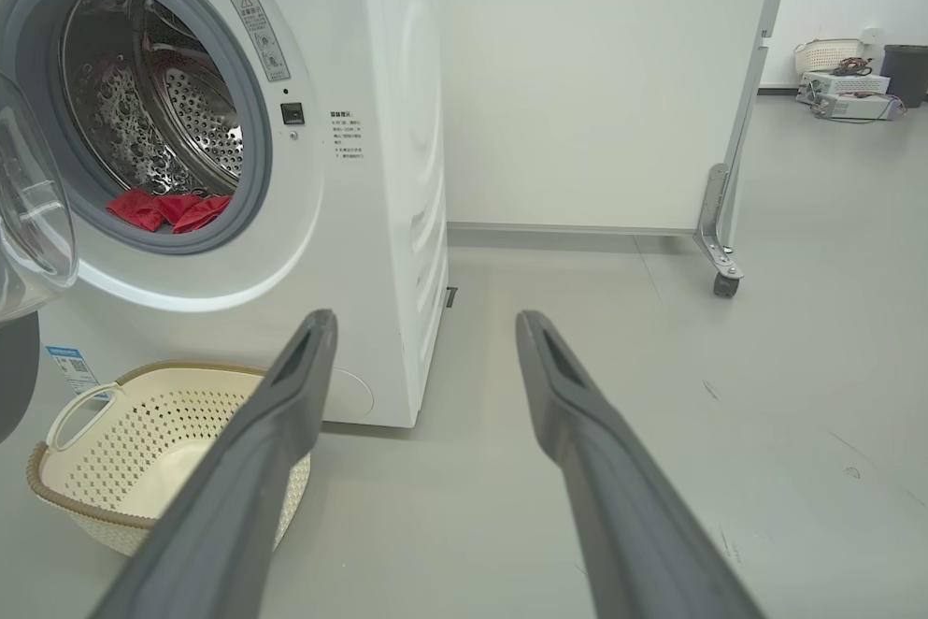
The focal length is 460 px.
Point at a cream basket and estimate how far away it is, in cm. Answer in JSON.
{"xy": [111, 475], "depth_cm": 59.4}
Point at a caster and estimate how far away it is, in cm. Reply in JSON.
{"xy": [726, 285], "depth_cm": 91.9}
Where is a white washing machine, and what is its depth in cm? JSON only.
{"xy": [248, 101], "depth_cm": 45.8}
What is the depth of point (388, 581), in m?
0.50
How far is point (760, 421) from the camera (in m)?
0.65
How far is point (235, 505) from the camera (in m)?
0.07
